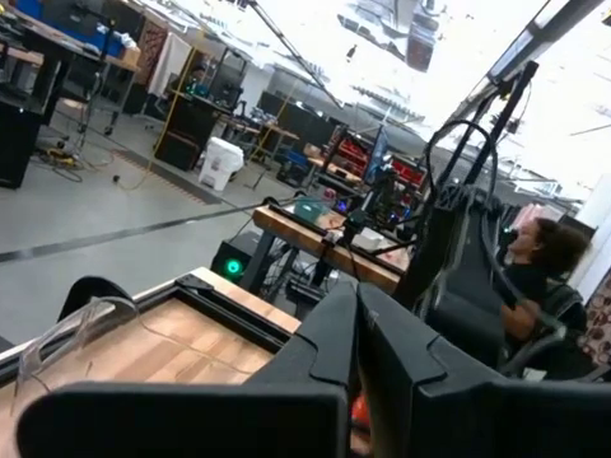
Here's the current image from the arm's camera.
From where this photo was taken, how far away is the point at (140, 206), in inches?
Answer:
It's 146.6 inches away.
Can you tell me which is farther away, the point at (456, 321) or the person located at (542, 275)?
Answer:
Looks like the person located at (542, 275).
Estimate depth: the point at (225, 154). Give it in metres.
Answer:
Its depth is about 5.220 metres.
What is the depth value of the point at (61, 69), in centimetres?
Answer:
About 369.9 centimetres.
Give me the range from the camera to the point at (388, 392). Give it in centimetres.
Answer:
Roughly 7.3 centimetres.
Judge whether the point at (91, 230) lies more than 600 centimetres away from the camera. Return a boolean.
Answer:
False
